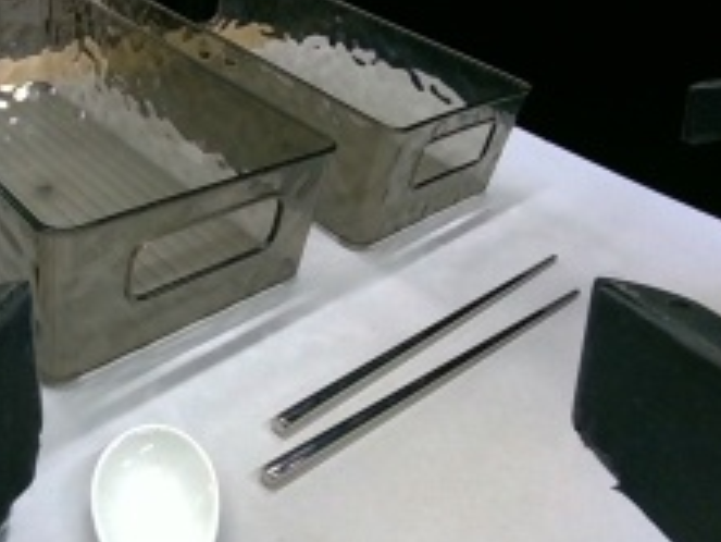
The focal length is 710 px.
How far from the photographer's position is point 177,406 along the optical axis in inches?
10.90

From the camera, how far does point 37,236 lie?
225mm

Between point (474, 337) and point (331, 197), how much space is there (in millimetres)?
110

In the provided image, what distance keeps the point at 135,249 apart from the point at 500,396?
18.0 cm

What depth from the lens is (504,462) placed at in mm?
304

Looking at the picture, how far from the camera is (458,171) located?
0.45 metres

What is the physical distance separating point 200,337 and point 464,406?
0.12 meters

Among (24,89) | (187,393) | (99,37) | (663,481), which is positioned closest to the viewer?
(663,481)

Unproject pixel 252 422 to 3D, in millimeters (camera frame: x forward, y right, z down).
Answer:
(281, -44, 61)

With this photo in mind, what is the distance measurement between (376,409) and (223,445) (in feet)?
0.23

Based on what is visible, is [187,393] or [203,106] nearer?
[187,393]

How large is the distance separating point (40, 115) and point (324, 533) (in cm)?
32.7

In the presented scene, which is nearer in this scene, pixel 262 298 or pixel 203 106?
pixel 262 298

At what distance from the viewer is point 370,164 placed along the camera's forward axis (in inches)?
14.81

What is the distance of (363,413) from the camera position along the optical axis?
303 millimetres

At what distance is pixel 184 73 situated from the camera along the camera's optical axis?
379 millimetres

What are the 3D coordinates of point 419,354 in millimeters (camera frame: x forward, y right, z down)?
(346, 26, 40)

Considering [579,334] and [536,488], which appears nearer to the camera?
[536,488]

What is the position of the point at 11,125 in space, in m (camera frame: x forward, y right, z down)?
(0.412, -0.217, -0.090)

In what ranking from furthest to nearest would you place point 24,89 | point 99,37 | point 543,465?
point 24,89 > point 99,37 > point 543,465

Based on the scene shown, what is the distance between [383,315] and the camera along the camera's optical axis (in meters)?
0.36

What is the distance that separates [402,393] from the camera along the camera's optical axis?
320 millimetres

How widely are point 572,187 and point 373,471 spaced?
0.34 meters
